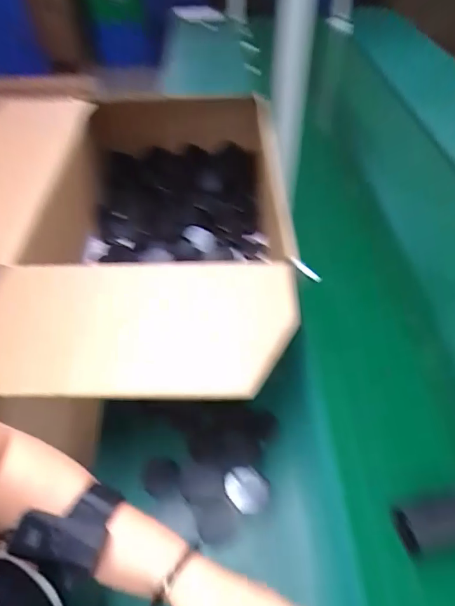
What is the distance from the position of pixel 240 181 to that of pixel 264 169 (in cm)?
5.7

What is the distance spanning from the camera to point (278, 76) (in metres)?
1.203

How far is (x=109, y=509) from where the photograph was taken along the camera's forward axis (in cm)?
34.1

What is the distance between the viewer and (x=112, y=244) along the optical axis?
896 mm

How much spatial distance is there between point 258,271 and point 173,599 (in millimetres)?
366

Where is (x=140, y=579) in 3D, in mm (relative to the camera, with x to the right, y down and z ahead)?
(-69, 222, 322)

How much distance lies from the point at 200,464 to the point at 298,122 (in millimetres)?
1352

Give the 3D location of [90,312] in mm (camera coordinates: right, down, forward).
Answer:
(-213, 14, 626)

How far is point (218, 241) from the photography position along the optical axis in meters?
0.857

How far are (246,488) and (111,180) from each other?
2.494 ft

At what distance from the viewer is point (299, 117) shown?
1487 mm

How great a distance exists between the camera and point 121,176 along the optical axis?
3.159 ft

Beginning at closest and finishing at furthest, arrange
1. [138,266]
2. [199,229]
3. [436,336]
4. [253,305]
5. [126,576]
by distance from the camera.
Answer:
1. [126,576]
2. [138,266]
3. [253,305]
4. [199,229]
5. [436,336]

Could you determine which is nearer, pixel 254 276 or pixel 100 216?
pixel 254 276

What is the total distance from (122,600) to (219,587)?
31.2 cm

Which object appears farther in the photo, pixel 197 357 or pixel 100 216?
pixel 100 216

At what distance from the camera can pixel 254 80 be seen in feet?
5.622

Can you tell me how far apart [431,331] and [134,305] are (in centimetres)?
94.0

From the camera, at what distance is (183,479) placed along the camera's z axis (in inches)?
21.99

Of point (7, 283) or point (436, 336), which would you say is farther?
point (436, 336)

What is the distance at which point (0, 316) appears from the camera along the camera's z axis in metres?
0.620

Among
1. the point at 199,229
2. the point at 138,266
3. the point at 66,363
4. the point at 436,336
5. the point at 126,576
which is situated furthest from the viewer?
the point at 436,336

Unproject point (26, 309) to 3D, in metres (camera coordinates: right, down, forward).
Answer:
(-0.307, 0.009, 0.614)
